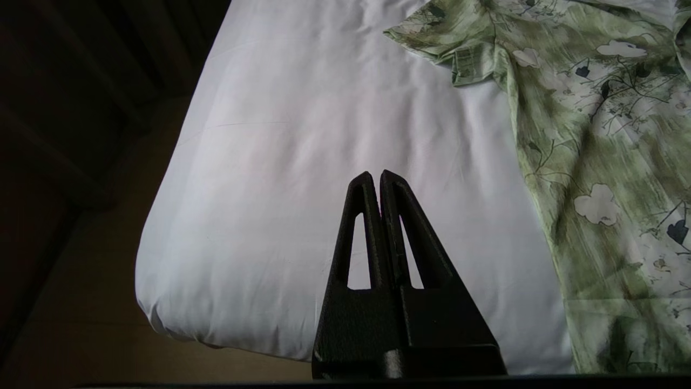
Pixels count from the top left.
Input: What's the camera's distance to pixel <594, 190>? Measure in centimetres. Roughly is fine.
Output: About 35 cm from the camera.
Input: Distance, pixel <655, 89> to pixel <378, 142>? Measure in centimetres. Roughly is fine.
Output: It comes to 34 cm.
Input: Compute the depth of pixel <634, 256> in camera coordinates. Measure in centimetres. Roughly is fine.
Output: Roughly 32 cm.
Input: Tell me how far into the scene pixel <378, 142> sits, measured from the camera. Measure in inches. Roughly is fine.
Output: Maybe 15 in.
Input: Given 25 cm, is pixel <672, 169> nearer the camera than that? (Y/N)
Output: N
